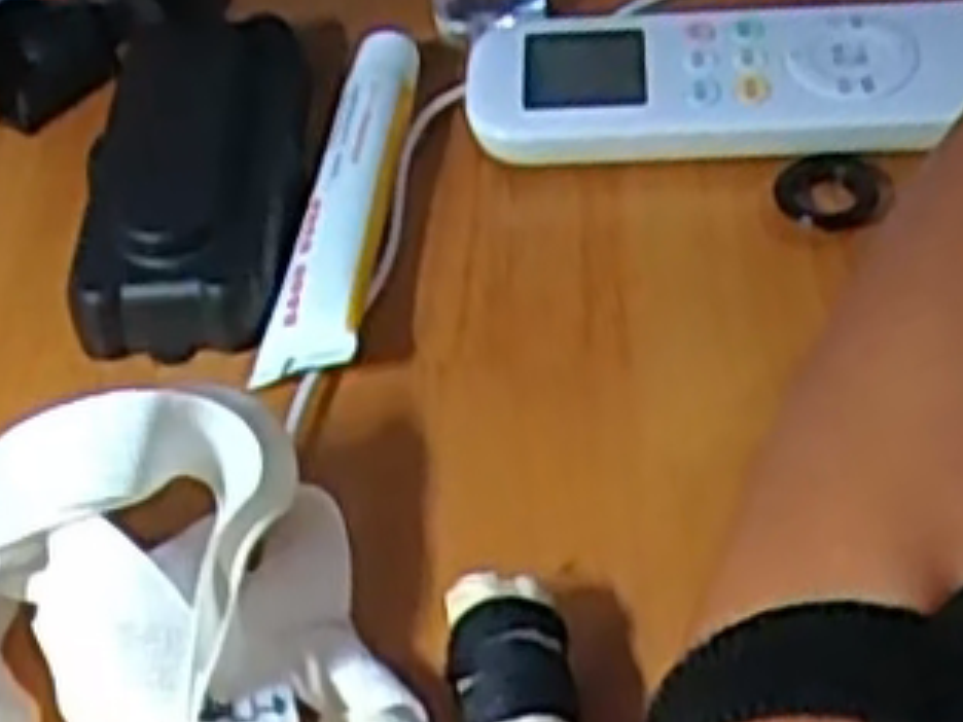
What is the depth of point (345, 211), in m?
0.435
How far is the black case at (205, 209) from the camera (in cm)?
45.0
